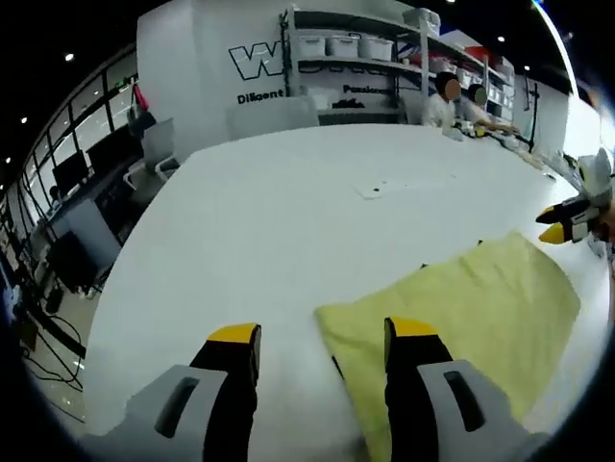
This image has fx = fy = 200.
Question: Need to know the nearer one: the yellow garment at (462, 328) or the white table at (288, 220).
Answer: the yellow garment

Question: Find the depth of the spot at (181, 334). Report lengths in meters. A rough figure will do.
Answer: 0.15 meters

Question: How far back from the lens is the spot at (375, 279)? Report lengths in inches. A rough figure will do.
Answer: 8 inches

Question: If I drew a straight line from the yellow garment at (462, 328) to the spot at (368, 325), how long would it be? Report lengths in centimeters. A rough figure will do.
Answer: 9 centimeters

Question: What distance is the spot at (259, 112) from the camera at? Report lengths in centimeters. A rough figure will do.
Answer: 83 centimeters

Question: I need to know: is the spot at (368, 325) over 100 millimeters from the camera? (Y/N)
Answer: Y

